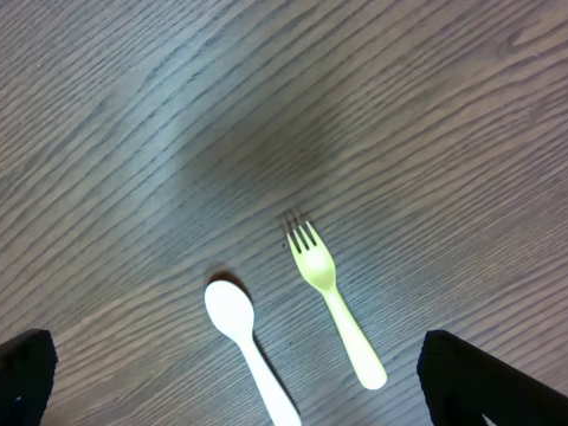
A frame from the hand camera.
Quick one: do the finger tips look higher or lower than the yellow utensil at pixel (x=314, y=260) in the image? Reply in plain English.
The finger tips are lower in the image.
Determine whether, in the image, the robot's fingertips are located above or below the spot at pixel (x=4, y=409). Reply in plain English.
In the image, the robot's fingertips are above the spot at pixel (x=4, y=409).
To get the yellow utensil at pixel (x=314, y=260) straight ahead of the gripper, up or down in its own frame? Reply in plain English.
The gripper should go down.
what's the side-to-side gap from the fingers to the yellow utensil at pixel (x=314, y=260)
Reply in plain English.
It's 60 millimeters right.
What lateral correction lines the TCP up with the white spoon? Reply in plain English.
I'd say 4 millimeters left.
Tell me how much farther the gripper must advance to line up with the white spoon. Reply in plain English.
165 millimeters forward.
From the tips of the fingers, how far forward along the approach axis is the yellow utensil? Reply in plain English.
170 millimeters ahead.
